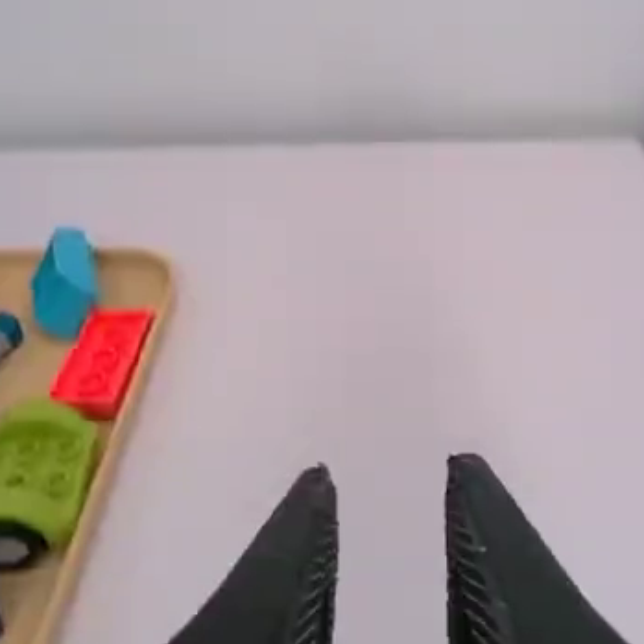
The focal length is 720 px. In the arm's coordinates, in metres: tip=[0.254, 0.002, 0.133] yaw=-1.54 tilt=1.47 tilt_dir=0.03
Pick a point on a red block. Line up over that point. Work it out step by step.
Red block: at (104, 358)
Where the gripper would land: below the image
Error right in the image ≈ -0.139 m
Error up in the image ≈ 0.199 m
Image right, in the arm's axes = (cos(yaw), sin(yaw)) = (cos(-1.54), sin(-1.54)) = (0.031, -1.000)
Image up, in the arm's axes = (-sin(yaw), cos(yaw)) = (1.000, 0.031)
Move = error right × image right + error up × image up = -0.139 × (0.031, -1.000) + 0.199 × (1.000, 0.031) = (0.195, 0.145) m
Goal = tip + move = (0.254, 0.002) + (0.195, 0.145) = (0.449, 0.147) m
Length of the move = √(0.195² + 0.145²) = 0.243 m
Lined up already (within 0.02 m)? 0.243 ≥ 0.02, so no
